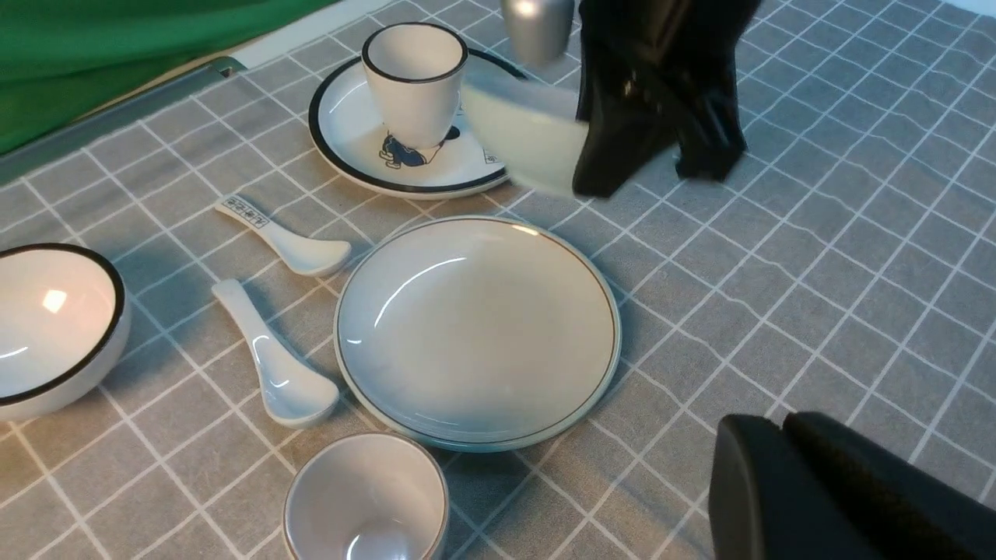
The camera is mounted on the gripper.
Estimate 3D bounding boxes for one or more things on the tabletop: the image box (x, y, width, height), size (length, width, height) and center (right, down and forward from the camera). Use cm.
1. white ceramic spoon: [214, 194, 137, 83]; [12.0, 3.1, 1.9]; [-15.5, -3.3, 49.8] cm

